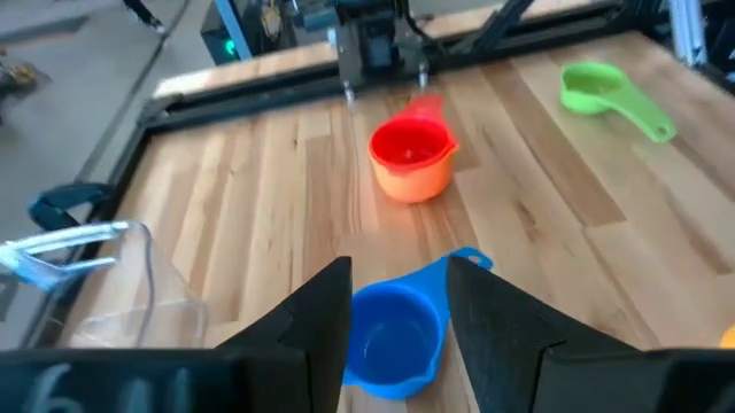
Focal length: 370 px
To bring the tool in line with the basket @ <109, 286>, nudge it left.
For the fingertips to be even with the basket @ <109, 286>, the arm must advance 24 cm.
